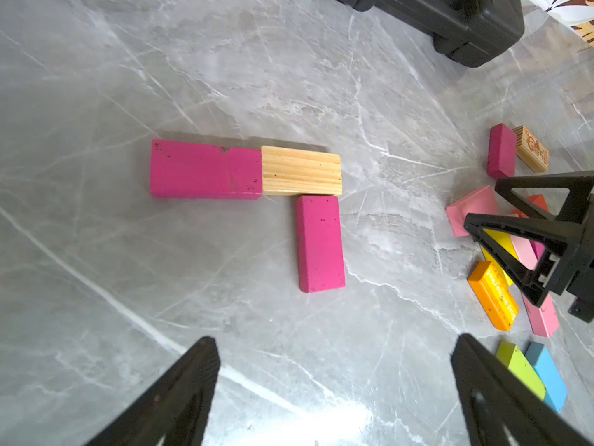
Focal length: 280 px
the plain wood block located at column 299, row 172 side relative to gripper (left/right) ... left
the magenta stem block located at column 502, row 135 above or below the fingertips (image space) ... above
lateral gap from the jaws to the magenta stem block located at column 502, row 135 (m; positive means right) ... 0.20
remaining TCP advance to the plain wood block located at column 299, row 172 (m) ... 0.11
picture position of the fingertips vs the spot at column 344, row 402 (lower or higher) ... higher
